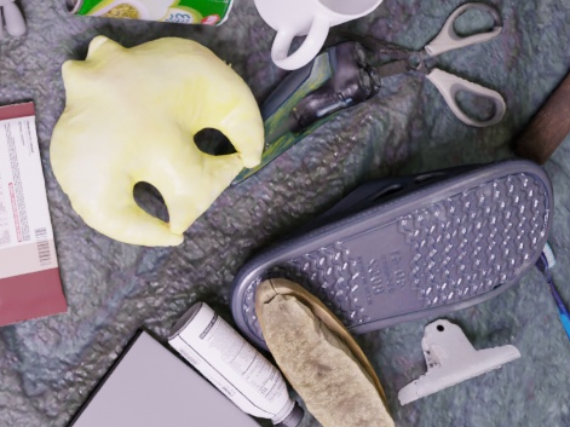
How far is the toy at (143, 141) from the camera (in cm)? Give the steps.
Edges: (49, 145), (263, 143)
Physical size parallel to the image plane ≈ 15.9 cm
Size in pixels = √((263 − 49)² + (145 − 143)²) = 214 px
Focal length ≈ 1110 px
Depth = focal length × physical size / size in pixels = 1110 × 15.9 / 214 = 82.5 cm
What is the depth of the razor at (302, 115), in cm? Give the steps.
Edges: (237, 178), (377, 86)
Physical size parallel to the image plane ≈ 13.1 cm
Size in pixels = √((377 − 237)² + (178 − 86)²) = 168 px
Depth = focal length × physical size / size in pixels = 1110 × 13.1 / 168 = 86.6 cm
